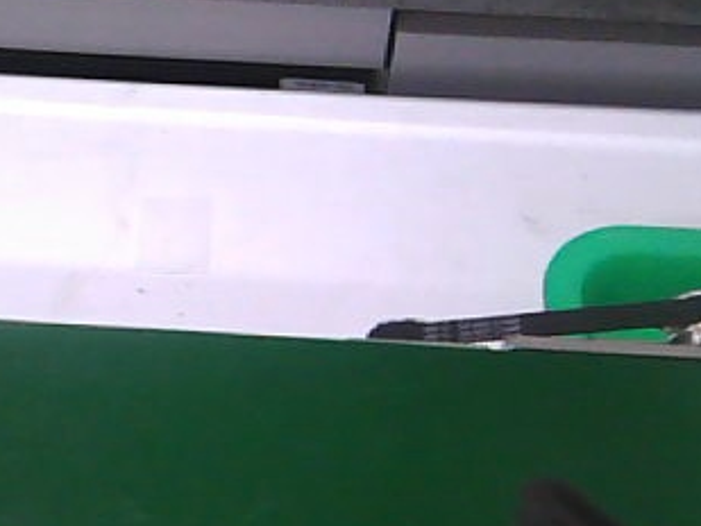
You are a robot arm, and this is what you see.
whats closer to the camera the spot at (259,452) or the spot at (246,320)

the spot at (259,452)

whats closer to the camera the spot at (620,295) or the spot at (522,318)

the spot at (522,318)

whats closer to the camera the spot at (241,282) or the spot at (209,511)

the spot at (209,511)

